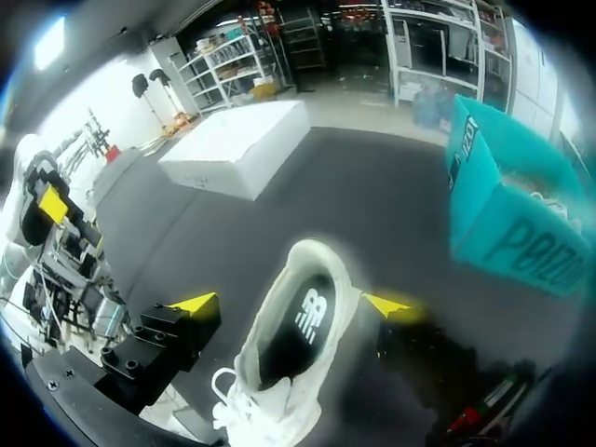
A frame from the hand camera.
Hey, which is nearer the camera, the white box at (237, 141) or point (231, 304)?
Point (231, 304).

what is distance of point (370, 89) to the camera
249.9 cm.

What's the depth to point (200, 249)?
36.3 cm.

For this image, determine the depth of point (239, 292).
28.7 cm.

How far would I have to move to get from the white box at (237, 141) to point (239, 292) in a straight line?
46.5 cm.

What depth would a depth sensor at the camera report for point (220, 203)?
42.6 cm.

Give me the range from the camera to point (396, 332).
6.2 cm.

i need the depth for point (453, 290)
19.5 cm.

